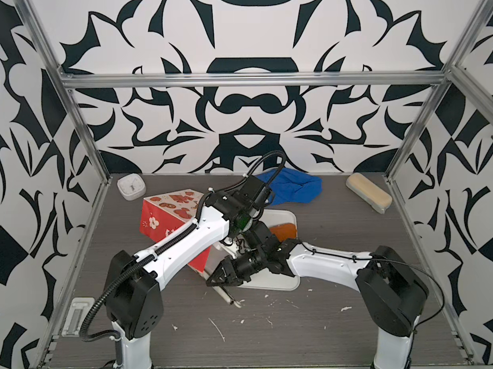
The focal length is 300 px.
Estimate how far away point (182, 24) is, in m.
0.842
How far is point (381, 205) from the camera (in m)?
1.104
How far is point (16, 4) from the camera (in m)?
0.777
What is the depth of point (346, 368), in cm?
78.4
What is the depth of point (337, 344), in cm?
82.0
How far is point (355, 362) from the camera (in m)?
0.793
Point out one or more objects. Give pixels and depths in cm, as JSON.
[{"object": "white square analog clock", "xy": [132, 187], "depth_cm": 114.3}, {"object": "beige sponge block", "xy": [380, 201], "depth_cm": 111.4}]
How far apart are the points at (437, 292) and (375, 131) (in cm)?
58.8
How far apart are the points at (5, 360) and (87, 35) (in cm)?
87.7
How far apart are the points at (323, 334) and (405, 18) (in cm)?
90.6
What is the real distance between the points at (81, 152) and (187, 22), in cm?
60.9
